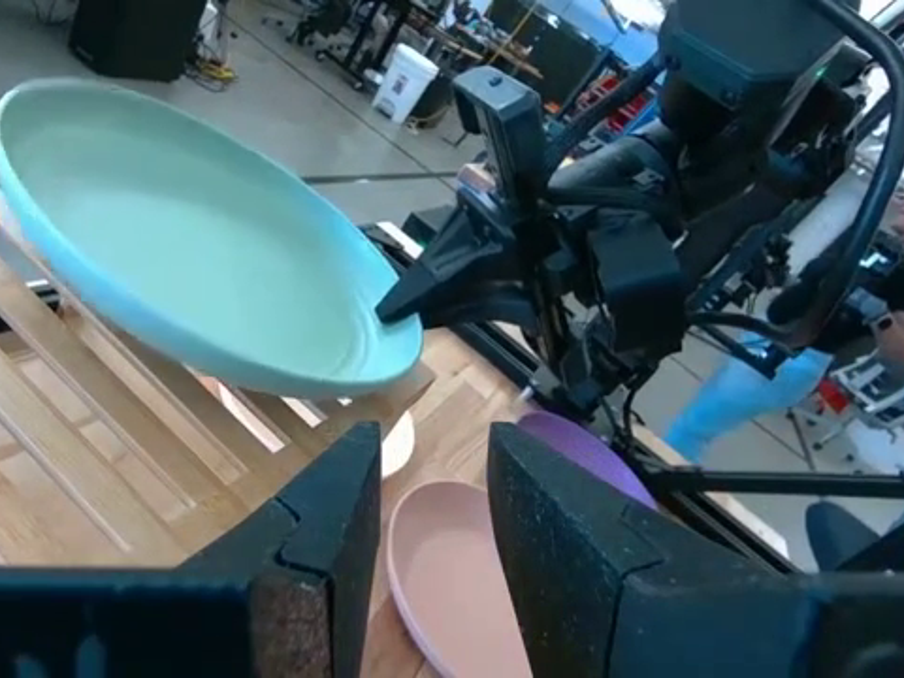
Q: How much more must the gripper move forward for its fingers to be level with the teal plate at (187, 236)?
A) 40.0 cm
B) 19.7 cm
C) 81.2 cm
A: B
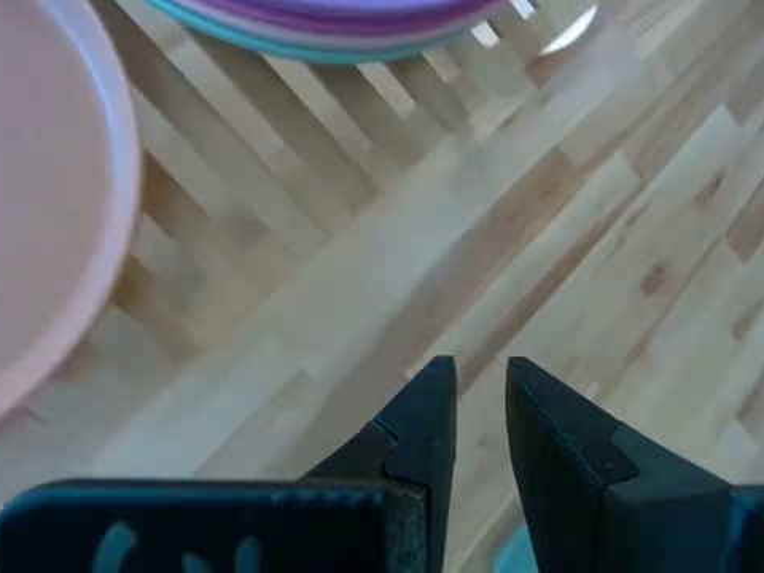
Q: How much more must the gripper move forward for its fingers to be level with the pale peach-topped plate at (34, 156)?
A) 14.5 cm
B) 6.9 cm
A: B
